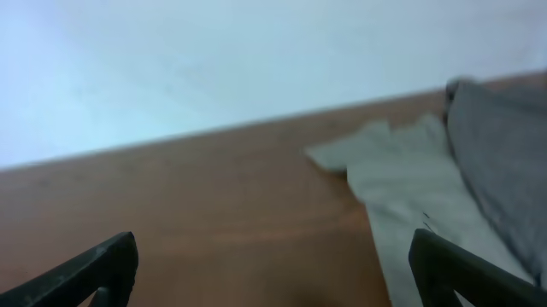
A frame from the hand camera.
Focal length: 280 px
What's the distance to the spot at (198, 67) from the camera position (inches)? A rough figure will do. Reply in plain English.
Answer:
I'd say 22 inches.
How much distance separates the camera from the spot at (523, 104) (inches)? A rough figure will do. Reply in plain English.
Answer:
Roughly 16 inches.
Report the depth value at the spot at (218, 263). (Unit: inches) A rough figure will do. Reply in plain English.
Answer:
The camera is 12 inches from the spot at (218, 263).
I'm wondering how far the spot at (33, 180) is from the spot at (67, 217). (Unit: inches) A rough figure will do. Reply in plain English.
Answer:
Straight line: 9 inches.
Compare the depth of the spot at (418, 19) and the spot at (87, 138); which is closer to the camera? Reply in plain English.
Answer:
The spot at (418, 19) is closer.
I want to know how far the spot at (67, 217) is from the camera. (Unit: inches) A rough figure will do. Reply in plain English.
Answer:
18 inches from the camera.
From where this photo was taken, how far away is the spot at (33, 180) (inches)? A rough figure will do. Reply in plain English.
Answer:
Roughly 23 inches.
